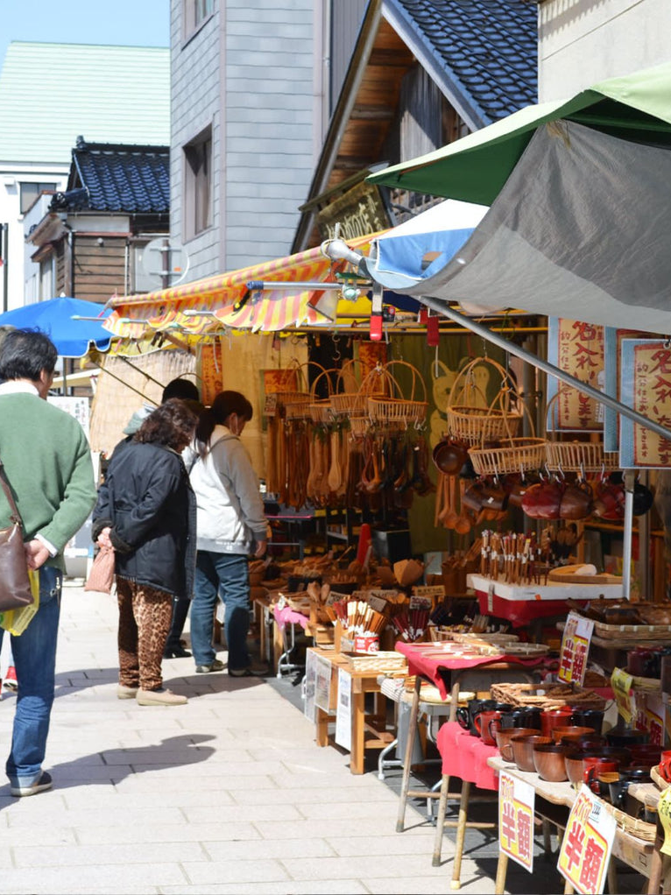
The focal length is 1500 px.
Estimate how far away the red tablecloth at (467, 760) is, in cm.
598.0
